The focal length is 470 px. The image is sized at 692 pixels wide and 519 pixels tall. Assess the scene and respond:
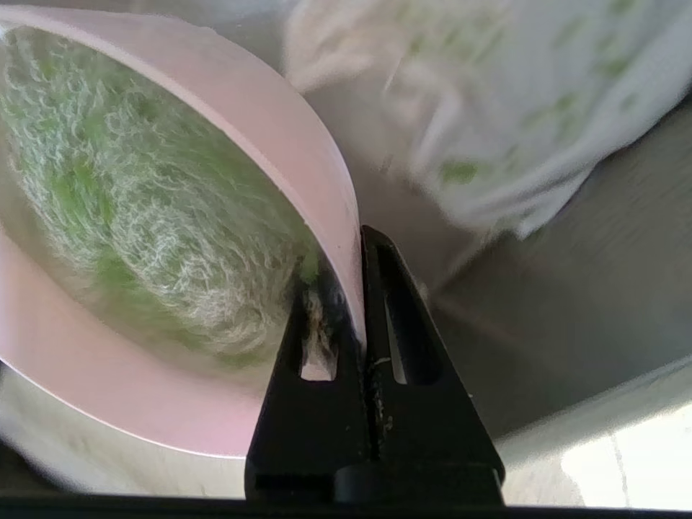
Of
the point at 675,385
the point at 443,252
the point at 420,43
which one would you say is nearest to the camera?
the point at 675,385

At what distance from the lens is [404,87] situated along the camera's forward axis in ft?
1.029

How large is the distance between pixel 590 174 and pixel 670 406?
19.2 cm

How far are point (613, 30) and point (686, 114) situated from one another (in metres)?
0.074

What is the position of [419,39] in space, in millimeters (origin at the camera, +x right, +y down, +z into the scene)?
(45, -139, 296)

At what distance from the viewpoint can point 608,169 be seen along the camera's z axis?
34.1 cm

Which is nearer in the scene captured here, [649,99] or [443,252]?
[649,99]

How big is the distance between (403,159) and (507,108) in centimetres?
7.6

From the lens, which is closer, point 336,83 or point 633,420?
point 633,420

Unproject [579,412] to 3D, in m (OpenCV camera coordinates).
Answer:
(0.117, 0.077, 0.243)

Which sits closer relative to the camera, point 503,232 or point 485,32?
point 485,32

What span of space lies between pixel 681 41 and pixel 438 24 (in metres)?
0.135

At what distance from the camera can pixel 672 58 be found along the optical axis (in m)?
0.284

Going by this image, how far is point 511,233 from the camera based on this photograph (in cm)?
39.4

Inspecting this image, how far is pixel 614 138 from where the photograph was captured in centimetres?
31.9

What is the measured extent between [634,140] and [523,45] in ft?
0.344

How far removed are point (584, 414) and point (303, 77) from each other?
0.271 metres

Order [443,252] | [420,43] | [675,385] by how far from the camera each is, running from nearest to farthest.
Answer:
[675,385] → [420,43] → [443,252]

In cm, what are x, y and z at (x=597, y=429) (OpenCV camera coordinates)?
(12.1, 8.3, 23.5)

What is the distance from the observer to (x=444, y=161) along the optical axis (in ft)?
1.129

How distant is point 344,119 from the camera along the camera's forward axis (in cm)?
33.1

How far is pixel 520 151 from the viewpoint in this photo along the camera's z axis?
328mm

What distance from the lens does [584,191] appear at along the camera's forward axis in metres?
0.353
